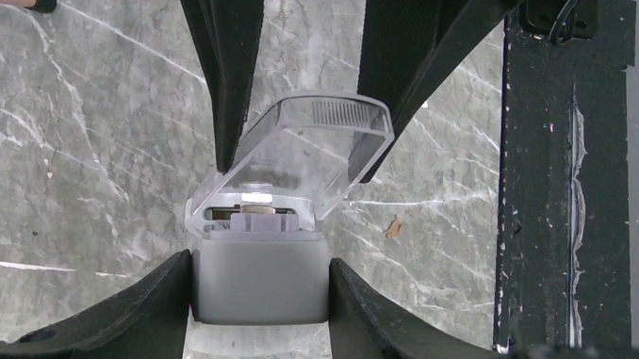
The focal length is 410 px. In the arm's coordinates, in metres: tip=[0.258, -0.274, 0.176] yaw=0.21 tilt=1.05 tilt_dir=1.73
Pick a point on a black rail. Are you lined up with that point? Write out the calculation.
Black rail: pixel (564, 177)
Spot straight below the gripper: (262, 265)
Error right in the image ≈ 0.268 m
Error up in the image ≈ 0.086 m
Image right, in the arm's axes = (cos(yaw), sin(yaw)) = (cos(0.21), sin(0.21)) = (0.978, 0.208)
Image up, in the arm's axes = (-sin(yaw), cos(yaw)) = (-0.208, 0.978)
Move = error right · image right + error up · image up = 0.268 · (0.978, 0.208) + 0.086 · (-0.208, 0.978) = (0.244, 0.140) m
New position = tip + move = (0.258, -0.274) + (0.244, 0.140) = (0.502, -0.134) m
Length of the move = √(0.244² + 0.140²) = 0.281 m
Lined up (within 0.02 m)? 0.281 ≥ 0.02, so no
